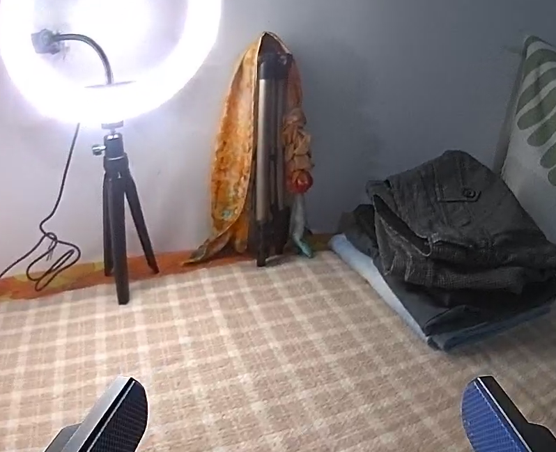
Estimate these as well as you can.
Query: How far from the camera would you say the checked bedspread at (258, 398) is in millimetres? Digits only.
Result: 375
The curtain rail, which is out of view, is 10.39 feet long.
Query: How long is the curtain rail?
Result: 10.39 feet
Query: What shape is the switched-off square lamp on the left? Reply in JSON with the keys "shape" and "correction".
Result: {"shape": "ring", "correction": "The lamp is not square or switched off; it is a round ring light and it is lit."}
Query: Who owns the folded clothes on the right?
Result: Can't tell from the photo.
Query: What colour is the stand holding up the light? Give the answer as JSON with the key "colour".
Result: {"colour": "black"}
